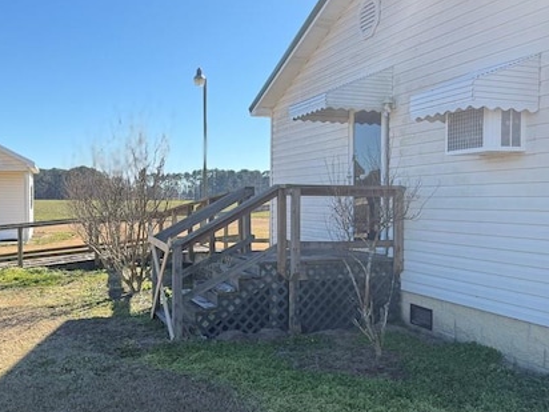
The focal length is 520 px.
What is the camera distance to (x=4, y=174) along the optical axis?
1916 centimetres

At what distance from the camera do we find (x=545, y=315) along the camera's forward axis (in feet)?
14.7

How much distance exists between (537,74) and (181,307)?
4.26 m

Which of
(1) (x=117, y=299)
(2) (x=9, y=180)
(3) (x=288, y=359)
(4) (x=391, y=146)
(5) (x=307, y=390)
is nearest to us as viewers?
(5) (x=307, y=390)

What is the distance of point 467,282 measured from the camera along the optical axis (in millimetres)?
5460

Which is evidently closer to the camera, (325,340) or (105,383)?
(105,383)

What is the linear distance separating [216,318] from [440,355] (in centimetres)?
250

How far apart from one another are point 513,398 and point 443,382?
569 millimetres

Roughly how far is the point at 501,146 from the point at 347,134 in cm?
361

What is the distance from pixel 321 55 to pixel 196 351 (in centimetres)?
565

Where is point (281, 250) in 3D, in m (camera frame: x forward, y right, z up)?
(6.11, 0.09, -0.52)

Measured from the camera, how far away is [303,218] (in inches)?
370

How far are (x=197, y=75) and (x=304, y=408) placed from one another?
11.6 m

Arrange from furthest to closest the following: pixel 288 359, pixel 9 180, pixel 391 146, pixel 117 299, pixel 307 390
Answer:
pixel 9 180 → pixel 117 299 → pixel 391 146 → pixel 288 359 → pixel 307 390

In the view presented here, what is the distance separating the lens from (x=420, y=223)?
6.23 m

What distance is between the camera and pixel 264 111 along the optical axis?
11012 mm

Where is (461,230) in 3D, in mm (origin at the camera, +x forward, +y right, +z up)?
(5545, 2020, -262)

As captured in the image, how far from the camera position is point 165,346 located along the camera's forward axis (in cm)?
561

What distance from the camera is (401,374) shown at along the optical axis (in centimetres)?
460

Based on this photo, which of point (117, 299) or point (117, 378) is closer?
point (117, 378)

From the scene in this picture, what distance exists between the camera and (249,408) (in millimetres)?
3790

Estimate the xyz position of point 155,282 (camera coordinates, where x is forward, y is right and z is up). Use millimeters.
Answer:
(7250, -1664, -1066)

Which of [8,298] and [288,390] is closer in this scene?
[288,390]
